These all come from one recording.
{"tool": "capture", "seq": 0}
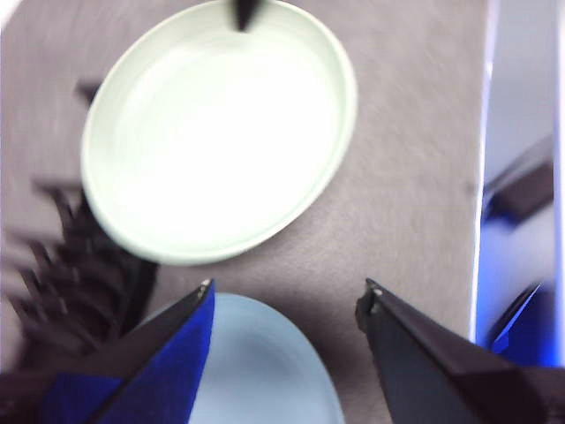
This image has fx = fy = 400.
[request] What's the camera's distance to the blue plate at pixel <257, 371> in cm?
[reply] Approx. 29.8 cm
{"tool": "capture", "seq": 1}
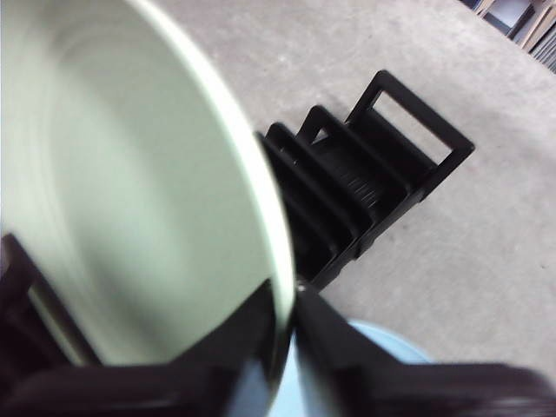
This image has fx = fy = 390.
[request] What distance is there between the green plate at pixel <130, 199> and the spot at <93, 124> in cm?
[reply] Approx. 3.6 cm
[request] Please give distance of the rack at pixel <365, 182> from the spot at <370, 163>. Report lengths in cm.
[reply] Approx. 1.7 cm
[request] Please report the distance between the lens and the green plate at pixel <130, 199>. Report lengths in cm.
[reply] Approx. 16.9 cm
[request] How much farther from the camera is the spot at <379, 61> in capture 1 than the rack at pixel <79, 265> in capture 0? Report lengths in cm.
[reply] 23.1 cm
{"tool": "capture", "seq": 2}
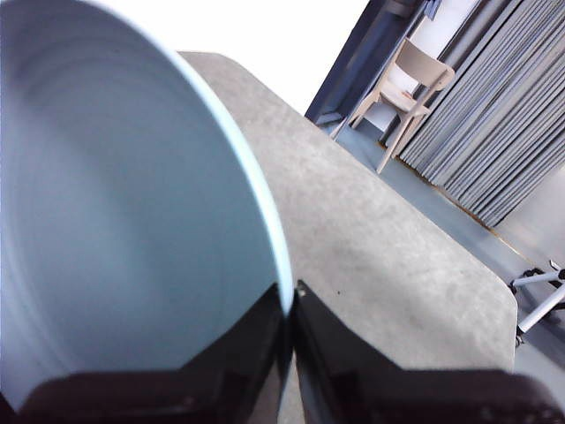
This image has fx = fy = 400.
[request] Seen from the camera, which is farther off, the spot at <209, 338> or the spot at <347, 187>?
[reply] The spot at <347, 187>
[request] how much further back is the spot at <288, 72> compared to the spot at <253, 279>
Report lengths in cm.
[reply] Approx. 108.7 cm
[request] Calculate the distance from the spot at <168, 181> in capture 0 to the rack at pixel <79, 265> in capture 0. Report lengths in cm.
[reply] Approx. 10.4 cm
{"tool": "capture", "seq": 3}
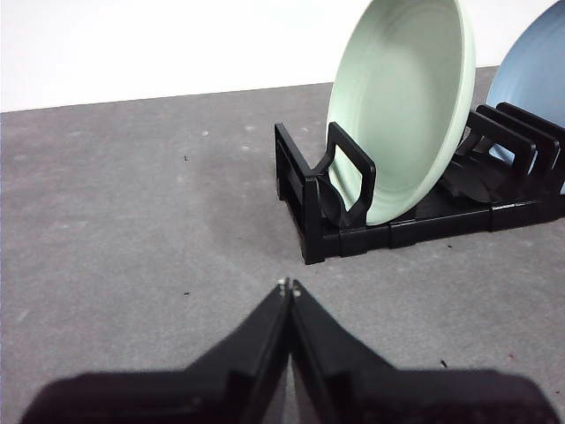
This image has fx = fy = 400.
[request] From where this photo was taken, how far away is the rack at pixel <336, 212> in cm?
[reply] Approx. 34.5 cm
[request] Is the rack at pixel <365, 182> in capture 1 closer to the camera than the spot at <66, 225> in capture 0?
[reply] Yep
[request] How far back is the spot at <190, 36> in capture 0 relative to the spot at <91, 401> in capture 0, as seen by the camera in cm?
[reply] Approx. 26.0 cm
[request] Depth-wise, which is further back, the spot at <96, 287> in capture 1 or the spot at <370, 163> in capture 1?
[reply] The spot at <370, 163> in capture 1
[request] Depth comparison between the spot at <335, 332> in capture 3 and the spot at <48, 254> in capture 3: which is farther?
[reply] The spot at <48, 254> in capture 3
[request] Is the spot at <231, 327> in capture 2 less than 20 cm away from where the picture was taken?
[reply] Yep
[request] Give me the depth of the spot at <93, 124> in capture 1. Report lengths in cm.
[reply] Approx. 17.1 cm
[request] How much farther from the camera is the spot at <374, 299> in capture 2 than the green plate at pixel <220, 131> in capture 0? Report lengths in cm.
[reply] 20.0 cm
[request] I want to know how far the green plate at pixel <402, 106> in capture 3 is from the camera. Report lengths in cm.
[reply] Approx. 33.8 cm
